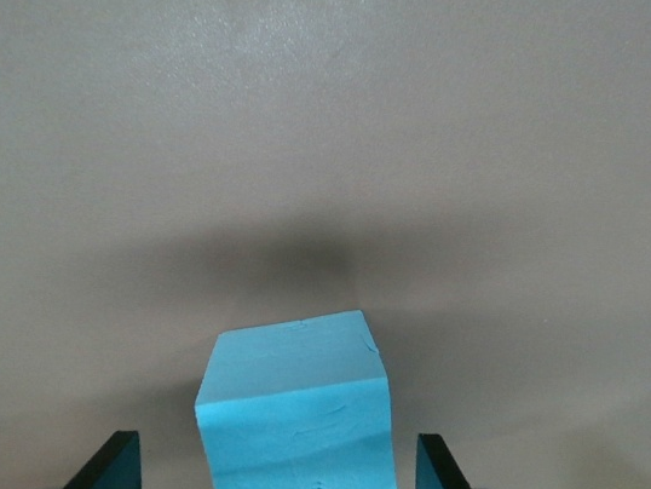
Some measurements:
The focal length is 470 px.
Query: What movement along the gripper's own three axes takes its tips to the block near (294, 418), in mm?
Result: right: 6, then up: 16, then back: 15
